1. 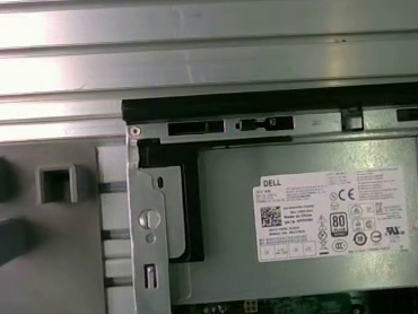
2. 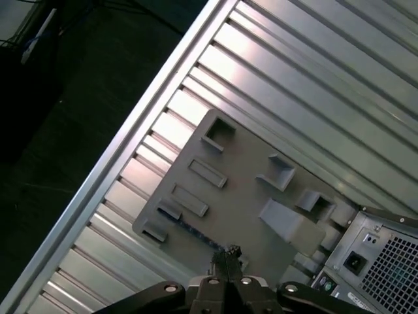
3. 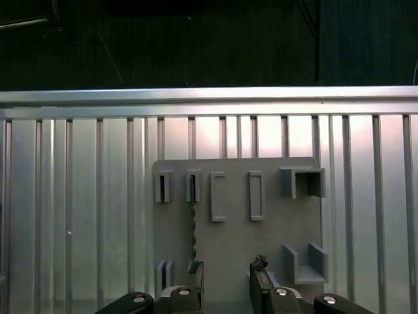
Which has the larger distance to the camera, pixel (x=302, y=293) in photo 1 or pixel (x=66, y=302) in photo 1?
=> Pixel (x=66, y=302) in photo 1 is the farther one.
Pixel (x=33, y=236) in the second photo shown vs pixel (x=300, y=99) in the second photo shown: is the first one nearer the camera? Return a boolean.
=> false
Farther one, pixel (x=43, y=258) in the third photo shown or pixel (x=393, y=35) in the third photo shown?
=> Pixel (x=393, y=35) in the third photo shown, I'd say.
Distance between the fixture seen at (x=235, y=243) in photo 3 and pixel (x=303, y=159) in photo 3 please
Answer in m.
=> approx 0.135 m
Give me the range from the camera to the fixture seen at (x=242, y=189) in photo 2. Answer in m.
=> Around 0.366 m.
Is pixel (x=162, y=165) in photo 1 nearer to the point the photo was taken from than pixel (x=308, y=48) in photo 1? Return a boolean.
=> true
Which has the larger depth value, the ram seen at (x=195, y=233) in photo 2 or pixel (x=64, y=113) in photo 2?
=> Pixel (x=64, y=113) in photo 2 is further away.
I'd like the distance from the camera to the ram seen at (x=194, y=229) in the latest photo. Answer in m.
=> 0.316 m, roughly.
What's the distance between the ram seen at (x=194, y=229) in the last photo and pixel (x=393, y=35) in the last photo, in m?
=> I'd say 1.382 m.
